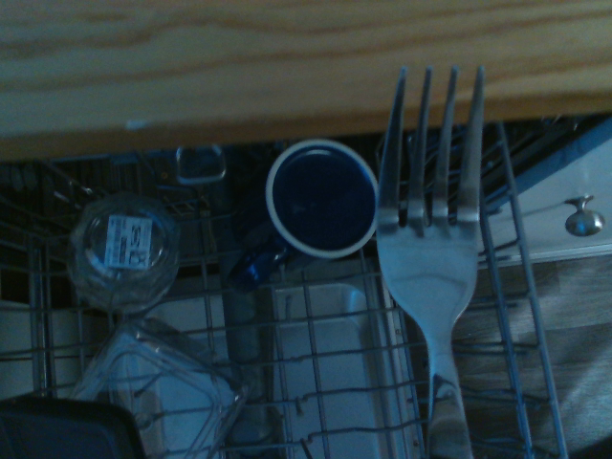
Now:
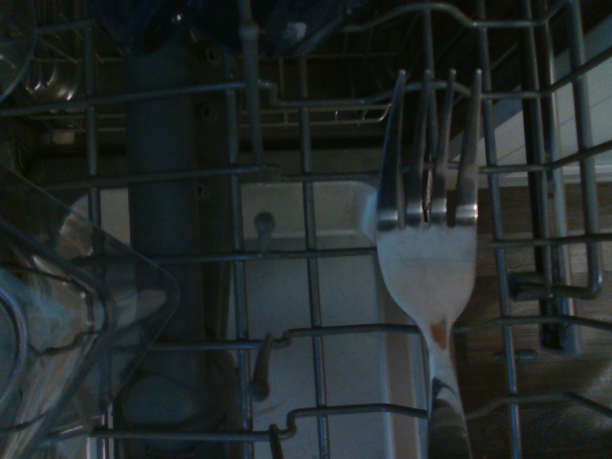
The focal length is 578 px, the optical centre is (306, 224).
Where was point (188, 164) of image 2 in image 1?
[253, 318]
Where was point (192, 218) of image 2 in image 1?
[256, 343]
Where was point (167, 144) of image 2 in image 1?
[244, 310]
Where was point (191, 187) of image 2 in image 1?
[255, 328]
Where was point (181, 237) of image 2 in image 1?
[252, 353]
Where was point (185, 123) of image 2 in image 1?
[251, 298]
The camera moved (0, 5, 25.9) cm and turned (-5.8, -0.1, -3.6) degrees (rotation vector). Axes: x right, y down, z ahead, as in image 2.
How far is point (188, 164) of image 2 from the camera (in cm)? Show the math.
In image 1: (253, 318)
Lens distortion: small
Corrected for the turn = (253, 318) rotated by (5.8, 0.1, 3.6) degrees = (251, 255)
Disparity in y = 255 - 164 = 91 px
Pixels from centre = 255 - 224 = 31 px
Depth = (focal length * move down - pixels from centre * move ahead) / disparity = (578 * 5 - 31 * 25.9) / 91 = (2890 - 802.9) / 91 = 2087.1 / 91 = 22.9 cm
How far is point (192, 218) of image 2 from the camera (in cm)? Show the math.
In image 1: (256, 343)
Lens distortion: small
Corrected for the turn = (256, 343) rotated by (5.8, 0.1, 3.6) degrees = (252, 280)
Disparity in y = 280 - 218 = 62 px
Pixels from centre = 280 - 224 = 56 px
Depth = (focal length * move down - pixels from centre * move ahead) / disparity = (578 * 5 - 56 * 25.9) / 62 = (2890 - 1450.4) / 62 = 1439.6 / 62 = 23.2 cm
